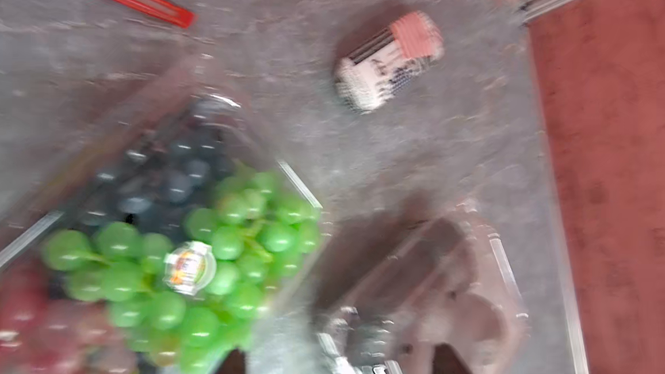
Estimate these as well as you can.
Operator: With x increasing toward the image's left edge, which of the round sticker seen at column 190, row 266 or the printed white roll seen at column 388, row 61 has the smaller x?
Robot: the printed white roll
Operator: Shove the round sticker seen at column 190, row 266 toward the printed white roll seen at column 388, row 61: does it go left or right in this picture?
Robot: right
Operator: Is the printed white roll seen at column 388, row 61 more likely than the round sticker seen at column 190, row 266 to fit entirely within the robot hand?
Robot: no
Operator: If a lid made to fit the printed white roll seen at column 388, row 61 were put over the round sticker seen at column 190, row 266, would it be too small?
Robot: no
